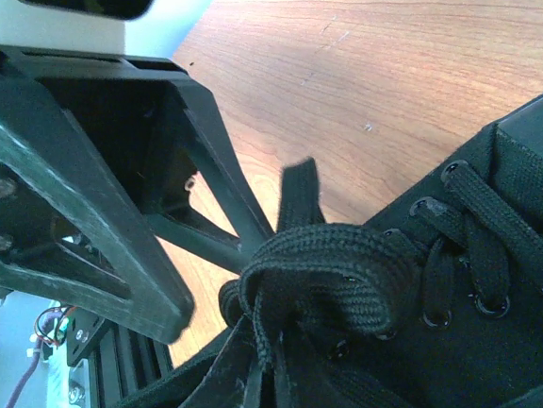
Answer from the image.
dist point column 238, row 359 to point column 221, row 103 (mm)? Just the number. 344
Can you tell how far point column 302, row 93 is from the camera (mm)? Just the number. 291
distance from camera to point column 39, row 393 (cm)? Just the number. 37.3
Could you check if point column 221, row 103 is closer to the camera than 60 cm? yes
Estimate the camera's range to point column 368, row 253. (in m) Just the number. 0.072
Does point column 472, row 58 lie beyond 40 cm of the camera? no
